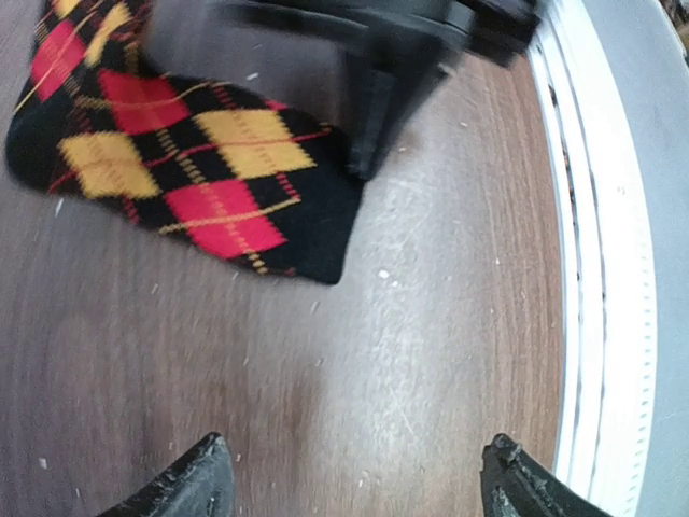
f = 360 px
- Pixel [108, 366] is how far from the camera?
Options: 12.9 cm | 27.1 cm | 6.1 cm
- 12.9 cm
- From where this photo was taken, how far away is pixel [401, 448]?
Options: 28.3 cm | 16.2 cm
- 16.2 cm
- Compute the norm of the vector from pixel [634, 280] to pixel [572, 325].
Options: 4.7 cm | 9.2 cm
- 9.2 cm
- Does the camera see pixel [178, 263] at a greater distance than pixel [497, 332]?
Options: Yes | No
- No
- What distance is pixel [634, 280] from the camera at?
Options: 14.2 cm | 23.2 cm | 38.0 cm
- 23.2 cm
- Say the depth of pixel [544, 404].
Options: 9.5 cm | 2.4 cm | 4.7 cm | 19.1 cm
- 19.1 cm
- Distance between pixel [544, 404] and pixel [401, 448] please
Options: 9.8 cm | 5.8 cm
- 9.8 cm
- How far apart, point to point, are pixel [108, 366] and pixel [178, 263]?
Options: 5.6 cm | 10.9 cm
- 5.6 cm
